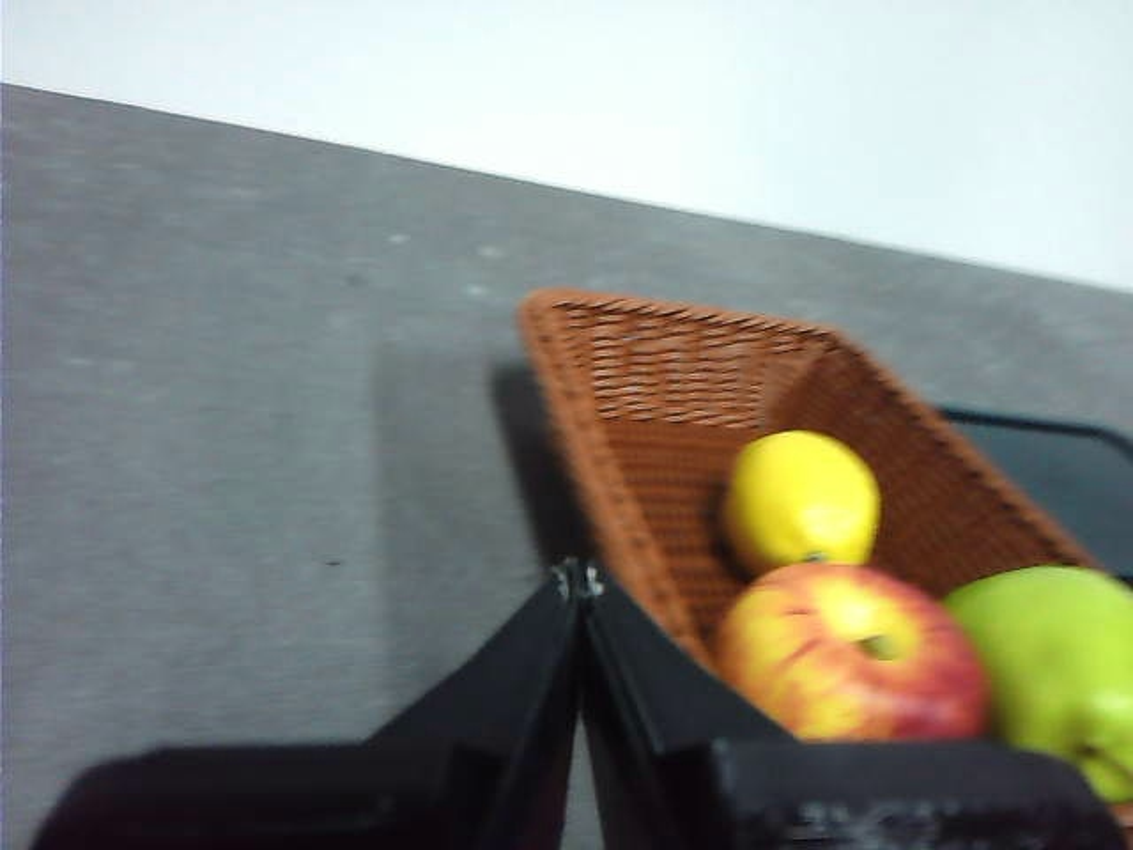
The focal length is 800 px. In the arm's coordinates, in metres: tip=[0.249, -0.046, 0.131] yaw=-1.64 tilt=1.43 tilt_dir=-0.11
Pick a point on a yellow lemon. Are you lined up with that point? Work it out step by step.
Yellow lemon: at (799, 502)
Spot straight below the gripper: below the picture
Gap right in the picture ≈ 0.100 m
Gap up in the picture ≈ 0.144 m
Picture right, in the arm's axes = (cos(yaw), sin(yaw)) = (cos(-1.64), sin(-1.64)) = (-0.069, -0.998)
Picture up, in the arm's axes = (-sin(yaw), cos(yaw)) = (0.998, -0.069)
Move = gap right × picture right + gap up × picture up = 0.100 × (-0.069, -0.998) + 0.144 × (0.998, -0.069) = (0.137, -0.110) m
Goal = tip + move = (0.249, -0.046) + (0.137, -0.110) = (0.386, -0.156) m
Distance to move = √(0.137² + (-0.110)²) = 0.176 m
Lined up (within 0.02 m)? 0.176 ≥ 0.02, so no
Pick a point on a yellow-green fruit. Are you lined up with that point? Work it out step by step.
Yellow-green fruit: at (1064, 664)
Spot straight below the gripper: below the picture
Gap right in the picture ≈ 0.149 m
Gap up in the picture ≈ 0.060 m
Picture right, in the arm's axes = (cos(yaw), sin(yaw)) = (cos(-1.64), sin(-1.64)) = (-0.069, -0.998)
Picture up, in the arm's axes = (-sin(yaw), cos(yaw)) = (0.998, -0.069)
Move = gap right × picture right + gap up × picture up = 0.149 × (-0.069, -0.998) + 0.060 × (0.998, -0.069) = (0.050, -0.153) m
Goal = tip + move = (0.249, -0.046) + (0.050, -0.153) = (0.299, -0.199) m
Distance to move = √(0.050² + (-0.153)²) = 0.161 m
Lined up (within 0.02 m)? 0.161 ≥ 0.02, so no
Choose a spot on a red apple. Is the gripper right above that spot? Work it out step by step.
Red apple: at (852, 654)
Spot straight below the gripper: below the picture
Gap right in the picture ≈ 0.086 m
Gap up in the picture ≈ 0.051 m
Picture right, in the arm's axes = (cos(yaw), sin(yaw)) = (cos(-1.64), sin(-1.64)) = (-0.069, -0.998)
Picture up, in the arm's axes = (-sin(yaw), cos(yaw)) = (0.998, -0.069)
Move = gap right × picture right + gap up × picture up = 0.086 × (-0.069, -0.998) + 0.051 × (0.998, -0.069) = (0.045, -0.089) m
Goal = tip + move = (0.249, -0.046) + (0.045, -0.089) = (0.294, -0.135) m
Distance to move = √(0.045² + (-0.089)²) = 0.100 m
Lined up (within 0.02 m)? 0.100 ≥ 0.02, so no
